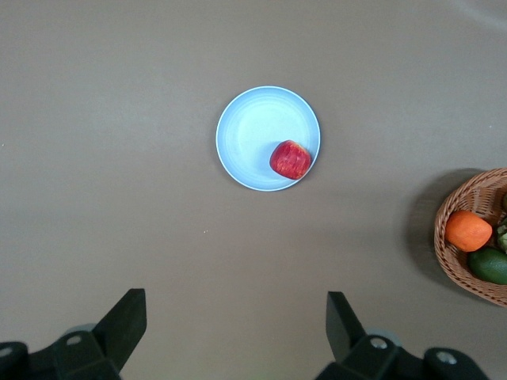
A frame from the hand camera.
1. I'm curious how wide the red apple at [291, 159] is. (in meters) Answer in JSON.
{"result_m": 0.072}
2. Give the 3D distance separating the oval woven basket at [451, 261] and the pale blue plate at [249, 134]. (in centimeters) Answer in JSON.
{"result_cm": 46.9}
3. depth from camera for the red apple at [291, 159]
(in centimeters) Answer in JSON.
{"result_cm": 56.4}
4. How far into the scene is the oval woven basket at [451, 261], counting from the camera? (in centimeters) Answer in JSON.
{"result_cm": 59.8}
